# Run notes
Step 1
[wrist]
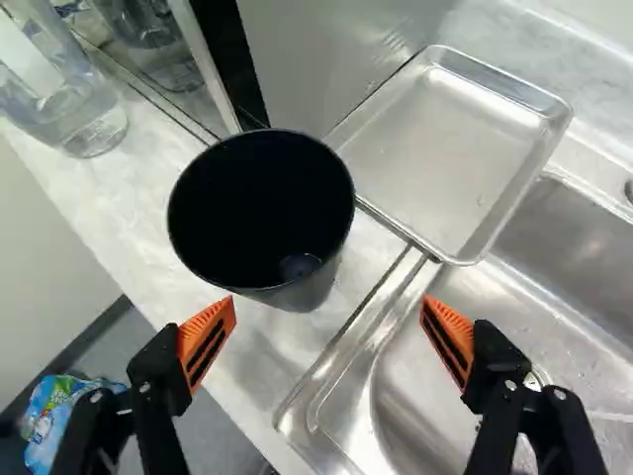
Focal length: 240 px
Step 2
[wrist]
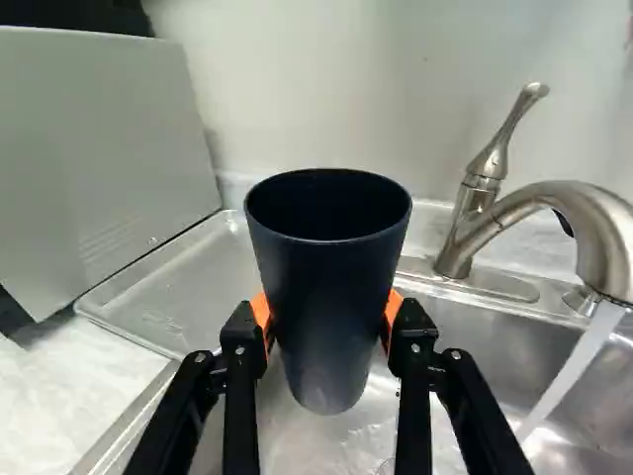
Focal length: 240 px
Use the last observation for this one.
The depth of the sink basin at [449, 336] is 14.9 inches.
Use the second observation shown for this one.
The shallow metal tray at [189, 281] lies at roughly 14.7 inches from the camera.
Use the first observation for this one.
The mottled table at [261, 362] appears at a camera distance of 9.4 inches.
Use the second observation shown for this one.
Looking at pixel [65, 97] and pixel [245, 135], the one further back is pixel [245, 135].
